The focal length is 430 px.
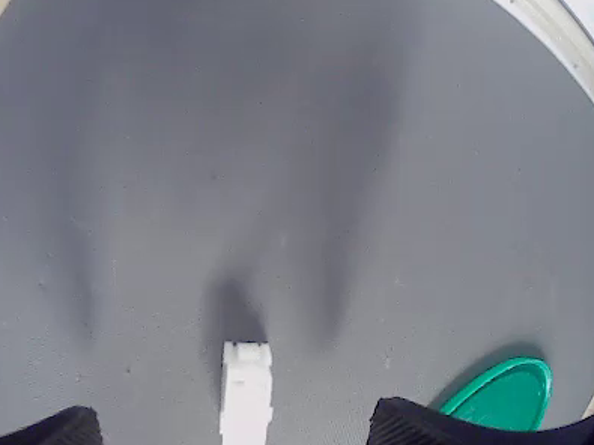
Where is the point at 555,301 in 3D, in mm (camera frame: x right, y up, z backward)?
(109, -34, -128)

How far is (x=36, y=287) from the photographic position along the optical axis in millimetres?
99

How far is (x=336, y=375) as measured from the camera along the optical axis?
112 millimetres

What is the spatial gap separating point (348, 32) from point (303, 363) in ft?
0.31

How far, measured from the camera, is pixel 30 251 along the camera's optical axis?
0.10 m

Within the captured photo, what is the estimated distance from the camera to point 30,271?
0.10 m

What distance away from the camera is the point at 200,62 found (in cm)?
10.8

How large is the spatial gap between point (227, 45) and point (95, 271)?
7.1 cm

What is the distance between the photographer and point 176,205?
106 millimetres

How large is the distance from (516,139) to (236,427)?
0.13 m

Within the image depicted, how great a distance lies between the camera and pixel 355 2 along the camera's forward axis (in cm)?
11.6

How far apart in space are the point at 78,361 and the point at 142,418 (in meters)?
0.03

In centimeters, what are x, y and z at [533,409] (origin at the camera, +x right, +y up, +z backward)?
(11.2, -8.5, -12.4)

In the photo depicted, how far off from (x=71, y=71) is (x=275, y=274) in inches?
3.24

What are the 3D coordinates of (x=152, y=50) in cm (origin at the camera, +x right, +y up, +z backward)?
(-3.9, 4.8, -10.5)

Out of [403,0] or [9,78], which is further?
[403,0]

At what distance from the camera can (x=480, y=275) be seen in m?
0.12

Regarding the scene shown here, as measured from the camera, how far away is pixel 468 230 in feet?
0.39

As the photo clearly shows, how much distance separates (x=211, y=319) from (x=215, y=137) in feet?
0.15
